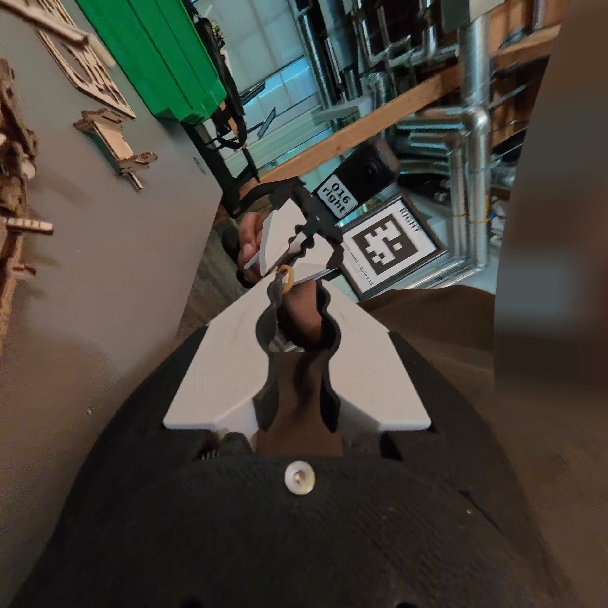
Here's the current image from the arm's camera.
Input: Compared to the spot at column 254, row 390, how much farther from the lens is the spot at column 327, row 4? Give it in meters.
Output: 3.72
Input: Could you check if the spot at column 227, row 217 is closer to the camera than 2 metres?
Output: No
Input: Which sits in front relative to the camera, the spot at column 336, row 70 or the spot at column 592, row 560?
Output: spot at column 592, row 560
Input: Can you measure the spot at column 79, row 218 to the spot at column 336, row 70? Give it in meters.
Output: 6.05
